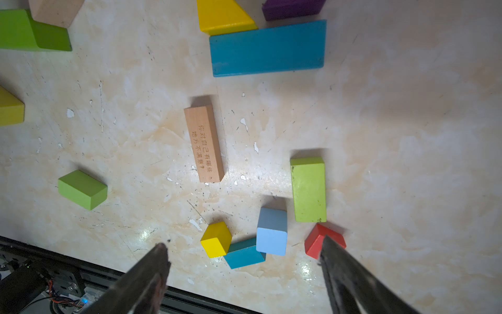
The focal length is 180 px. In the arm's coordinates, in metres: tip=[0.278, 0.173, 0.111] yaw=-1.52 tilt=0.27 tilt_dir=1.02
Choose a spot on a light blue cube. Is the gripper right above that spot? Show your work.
Light blue cube: at (272, 220)
Spot straight below the gripper: (268, 173)
Gap right in the image ≈ 0.008 m
Gap up in the image ≈ -0.043 m
Image right, in the arm's axes = (cos(yaw), sin(yaw)) = (cos(-1.52), sin(-1.52)) = (0.051, -0.999)
Image up, in the arm's axes = (-sin(yaw), cos(yaw)) = (0.999, 0.051)
Move = gap right × image right + gap up × image up = 0.008 × (0.051, -0.999) + (-0.043) × (0.999, 0.051) = (-0.043, -0.010) m
Goal = tip + move = (0.278, 0.173) + (-0.043, -0.010) = (0.235, 0.163) m
Length of the move = √((-0.043)² + (-0.010)²) = 0.044 m
Lined up (within 0.02 m)? 0.044 ≥ 0.02, so no
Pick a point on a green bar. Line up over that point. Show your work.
Green bar: at (307, 168)
Spot straight below the gripper: (268, 173)
Gap right in the image ≈ 0.037 m
Gap up in the image ≈ 0.015 m
Image right, in the arm's axes = (cos(yaw), sin(yaw)) = (cos(-1.52), sin(-1.52)) = (0.051, -0.999)
Image up, in the arm's axes = (-sin(yaw), cos(yaw)) = (0.999, 0.051)
Move = gap right × image right + gap up × image up = 0.037 × (0.051, -0.999) + 0.015 × (0.999, 0.051) = (0.017, -0.036) m
Goal = tip + move = (0.278, 0.173) + (0.017, -0.036) = (0.295, 0.137) m
Length of the move = √(0.017² + (-0.036)²) = 0.040 m
Already lined up (within 0.02 m)? 0.040 ≥ 0.02, so no
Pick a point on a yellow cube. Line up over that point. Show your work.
Yellow cube: at (217, 238)
Spot straight below the gripper: (268, 173)
Gap right in the image ≈ -0.053 m
Gap up in the image ≈ -0.070 m
Image right, in the arm's axes = (cos(yaw), sin(yaw)) = (cos(-1.52), sin(-1.52)) = (0.051, -0.999)
Image up, in the arm's axes = (-sin(yaw), cos(yaw)) = (0.999, 0.051)
Move = gap right × image right + gap up × image up = -0.053 × (0.051, -0.999) + (-0.070) × (0.999, 0.051) = (-0.073, 0.049) m
Goal = tip + move = (0.278, 0.173) + (-0.073, 0.049) = (0.205, 0.222) m
Length of the move = √((-0.073)² + 0.049²) = 0.088 m
Already lined up (within 0.02 m)? 0.088 ≥ 0.02, so no
